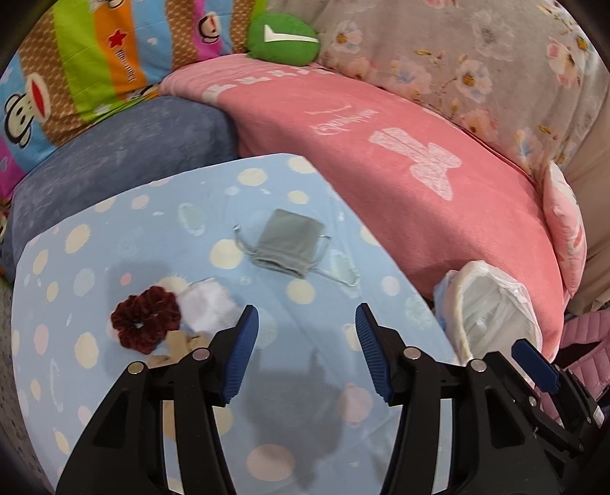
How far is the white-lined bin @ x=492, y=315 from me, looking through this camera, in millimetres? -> 378 mm
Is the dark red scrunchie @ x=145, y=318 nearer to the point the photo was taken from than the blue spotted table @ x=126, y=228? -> yes
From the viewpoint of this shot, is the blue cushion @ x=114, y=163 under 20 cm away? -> no
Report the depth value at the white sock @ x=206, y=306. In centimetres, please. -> 21.2 cm
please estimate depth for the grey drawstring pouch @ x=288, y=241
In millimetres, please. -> 304 mm
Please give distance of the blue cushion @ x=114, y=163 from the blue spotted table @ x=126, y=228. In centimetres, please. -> 25.9 cm
